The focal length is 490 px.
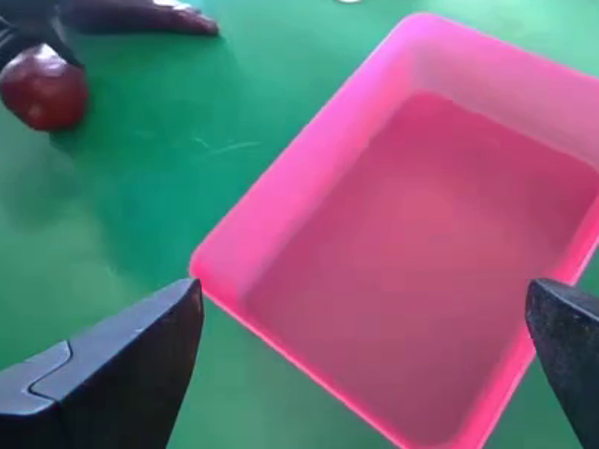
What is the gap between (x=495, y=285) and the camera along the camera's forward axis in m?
0.319

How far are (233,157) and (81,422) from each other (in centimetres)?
35.2

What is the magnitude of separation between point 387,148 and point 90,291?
0.824 ft

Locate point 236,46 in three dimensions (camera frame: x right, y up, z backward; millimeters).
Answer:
(-59, 169, -466)

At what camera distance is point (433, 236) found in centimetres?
34.3

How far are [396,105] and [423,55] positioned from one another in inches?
1.66

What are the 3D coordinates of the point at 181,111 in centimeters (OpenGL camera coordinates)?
(-10.4, 10.1, -44.1)

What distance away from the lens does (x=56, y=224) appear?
409 mm

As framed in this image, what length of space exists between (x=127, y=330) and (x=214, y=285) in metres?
0.234

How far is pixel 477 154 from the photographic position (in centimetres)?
36.6

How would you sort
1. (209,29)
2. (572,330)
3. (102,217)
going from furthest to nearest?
(209,29), (102,217), (572,330)

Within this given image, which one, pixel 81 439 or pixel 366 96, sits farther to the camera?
pixel 366 96

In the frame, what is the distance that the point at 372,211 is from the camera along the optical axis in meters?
0.360

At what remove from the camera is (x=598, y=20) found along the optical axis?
406 millimetres

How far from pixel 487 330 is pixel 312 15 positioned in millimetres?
333

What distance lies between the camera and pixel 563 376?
0.297 feet

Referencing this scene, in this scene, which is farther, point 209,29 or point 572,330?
point 209,29

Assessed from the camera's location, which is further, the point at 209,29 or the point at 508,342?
the point at 209,29

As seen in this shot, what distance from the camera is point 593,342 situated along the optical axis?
0.266 feet

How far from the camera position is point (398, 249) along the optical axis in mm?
344

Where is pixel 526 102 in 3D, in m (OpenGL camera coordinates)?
(0.165, 0.089, -0.341)

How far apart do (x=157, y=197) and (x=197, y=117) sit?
8.3 cm

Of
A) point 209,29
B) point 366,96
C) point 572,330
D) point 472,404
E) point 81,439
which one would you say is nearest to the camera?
point 81,439
